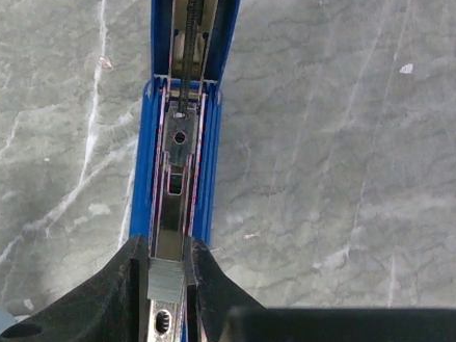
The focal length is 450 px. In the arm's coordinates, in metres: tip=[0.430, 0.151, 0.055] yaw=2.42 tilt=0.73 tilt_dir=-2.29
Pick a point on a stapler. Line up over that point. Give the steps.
Stapler: at (185, 154)
Going straight down, the gripper lands at: (169, 237)
Gap right in the picture ≈ 0.005 m
Gap up in the picture ≈ 0.030 m
Picture right, in the arm's axes = (cos(yaw), sin(yaw)) = (cos(2.42), sin(2.42)) = (-0.751, 0.661)
Picture up, in the arm's axes = (-sin(yaw), cos(yaw)) = (-0.661, -0.751)
Move = gap right × picture right + gap up × picture up = 0.005 × (-0.751, 0.661) + 0.030 × (-0.661, -0.751) = (-0.024, -0.019) m
Target = tip + move = (0.430, 0.151) + (-0.024, -0.019) = (0.406, 0.132) m
Distance to move = √((-0.024)² + (-0.019)²) = 0.031 m
Lined up to begin with (within 0.02 m)? 0.031 ≥ 0.02, so no
